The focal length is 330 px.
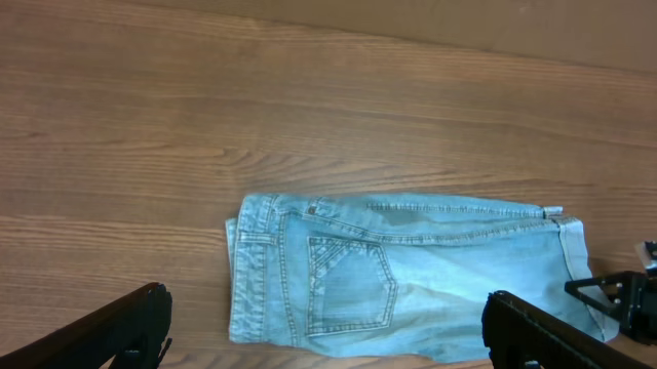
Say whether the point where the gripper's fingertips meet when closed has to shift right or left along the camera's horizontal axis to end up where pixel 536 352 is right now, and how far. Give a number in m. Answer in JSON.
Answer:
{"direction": "right", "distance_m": 0.047}

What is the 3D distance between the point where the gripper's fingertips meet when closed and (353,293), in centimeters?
37.2

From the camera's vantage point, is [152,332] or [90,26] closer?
[152,332]

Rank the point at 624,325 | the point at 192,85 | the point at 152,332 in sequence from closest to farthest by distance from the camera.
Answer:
the point at 152,332 < the point at 624,325 < the point at 192,85

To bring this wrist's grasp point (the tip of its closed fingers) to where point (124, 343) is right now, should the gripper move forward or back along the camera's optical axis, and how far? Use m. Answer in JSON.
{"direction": "back", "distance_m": 0.020}

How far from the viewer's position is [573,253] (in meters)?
0.538

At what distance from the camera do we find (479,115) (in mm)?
595

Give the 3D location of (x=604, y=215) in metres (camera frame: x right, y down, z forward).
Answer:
(0.475, 0.053, 0.572)

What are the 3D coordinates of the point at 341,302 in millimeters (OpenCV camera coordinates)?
(15, 156, 443)

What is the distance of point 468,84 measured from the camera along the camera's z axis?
2.008ft

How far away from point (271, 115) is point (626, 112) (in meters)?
0.687

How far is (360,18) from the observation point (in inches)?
23.04

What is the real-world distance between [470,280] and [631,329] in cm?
19.4

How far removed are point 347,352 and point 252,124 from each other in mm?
360

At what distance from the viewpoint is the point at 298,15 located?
58.2 centimetres

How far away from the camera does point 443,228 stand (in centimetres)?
51.7

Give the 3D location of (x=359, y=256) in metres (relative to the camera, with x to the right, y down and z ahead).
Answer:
(0.042, 0.100, 0.467)

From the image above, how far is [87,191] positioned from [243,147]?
223mm

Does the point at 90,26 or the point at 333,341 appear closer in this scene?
the point at 333,341

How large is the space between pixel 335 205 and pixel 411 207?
0.400ft

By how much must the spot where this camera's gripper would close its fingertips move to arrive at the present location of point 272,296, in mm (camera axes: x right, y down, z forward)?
(-73, 110, 334)

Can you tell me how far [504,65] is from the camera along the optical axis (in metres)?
0.638

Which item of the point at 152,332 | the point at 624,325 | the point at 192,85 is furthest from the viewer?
the point at 192,85

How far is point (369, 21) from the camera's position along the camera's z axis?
590 mm

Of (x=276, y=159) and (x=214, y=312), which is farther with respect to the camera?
(x=276, y=159)

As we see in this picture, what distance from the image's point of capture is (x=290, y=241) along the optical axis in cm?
45.4

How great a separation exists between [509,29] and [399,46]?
197 mm
